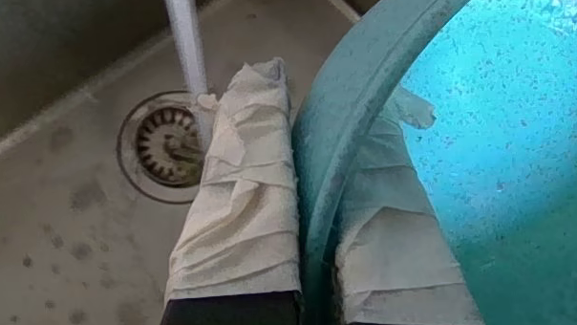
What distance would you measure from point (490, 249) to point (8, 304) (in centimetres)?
48.4

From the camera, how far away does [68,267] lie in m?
0.55

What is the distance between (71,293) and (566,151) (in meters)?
0.48

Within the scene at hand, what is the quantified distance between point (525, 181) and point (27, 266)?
1.611 ft

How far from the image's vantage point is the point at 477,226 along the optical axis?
0.16m

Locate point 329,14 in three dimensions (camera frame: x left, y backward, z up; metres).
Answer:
(-0.043, -0.669, 0.161)

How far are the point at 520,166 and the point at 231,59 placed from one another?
0.51 m

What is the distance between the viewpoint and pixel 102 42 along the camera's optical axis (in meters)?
0.57

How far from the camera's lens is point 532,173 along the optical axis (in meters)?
0.16

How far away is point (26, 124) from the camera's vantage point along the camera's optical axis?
22.54 inches

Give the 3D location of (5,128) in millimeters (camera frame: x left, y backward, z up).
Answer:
(263, -555, 31)

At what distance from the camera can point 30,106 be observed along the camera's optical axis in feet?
1.83

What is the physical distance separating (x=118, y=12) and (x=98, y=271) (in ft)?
0.77

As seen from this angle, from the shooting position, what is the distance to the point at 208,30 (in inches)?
25.40

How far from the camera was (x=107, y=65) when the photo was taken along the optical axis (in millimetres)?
597

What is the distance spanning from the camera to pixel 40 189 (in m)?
0.57

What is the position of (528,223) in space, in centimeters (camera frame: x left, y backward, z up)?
(-5.9, -16.0, -1.5)

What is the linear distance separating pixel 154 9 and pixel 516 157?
0.49 metres
